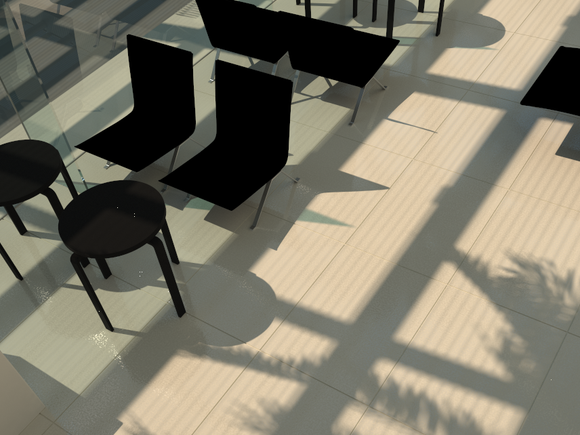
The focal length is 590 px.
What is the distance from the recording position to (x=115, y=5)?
18.0 ft

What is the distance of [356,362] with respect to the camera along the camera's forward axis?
373cm

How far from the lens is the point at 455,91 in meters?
5.87

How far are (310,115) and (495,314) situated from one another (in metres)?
2.68

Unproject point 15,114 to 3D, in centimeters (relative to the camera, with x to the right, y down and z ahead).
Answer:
(-219, -80, 490)

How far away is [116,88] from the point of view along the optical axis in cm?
575

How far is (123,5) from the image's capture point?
18.2 ft

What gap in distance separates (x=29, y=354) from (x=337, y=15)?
499cm

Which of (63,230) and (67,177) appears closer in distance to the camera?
(63,230)

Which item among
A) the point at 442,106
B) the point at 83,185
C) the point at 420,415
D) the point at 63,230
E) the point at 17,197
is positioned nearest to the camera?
the point at 420,415

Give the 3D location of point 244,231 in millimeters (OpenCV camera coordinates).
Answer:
(-354, 112, 4696)

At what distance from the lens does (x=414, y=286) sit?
4.16 metres

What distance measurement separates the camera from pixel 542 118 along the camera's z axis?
17.9 ft

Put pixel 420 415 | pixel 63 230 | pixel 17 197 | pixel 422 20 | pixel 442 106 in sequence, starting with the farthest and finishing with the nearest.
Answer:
1. pixel 422 20
2. pixel 442 106
3. pixel 17 197
4. pixel 63 230
5. pixel 420 415

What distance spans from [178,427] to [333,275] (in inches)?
61.7

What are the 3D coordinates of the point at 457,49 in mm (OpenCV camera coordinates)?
(1666, -1634, 6400)

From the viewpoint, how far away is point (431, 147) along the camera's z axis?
5.29 metres

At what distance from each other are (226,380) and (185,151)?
2.49 metres

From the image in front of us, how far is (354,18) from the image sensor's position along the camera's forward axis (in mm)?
7027

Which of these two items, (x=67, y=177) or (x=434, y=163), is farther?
(x=434, y=163)

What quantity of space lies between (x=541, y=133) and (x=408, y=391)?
285cm

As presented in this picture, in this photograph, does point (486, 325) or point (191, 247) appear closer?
point (486, 325)

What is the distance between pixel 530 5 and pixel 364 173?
10.5ft
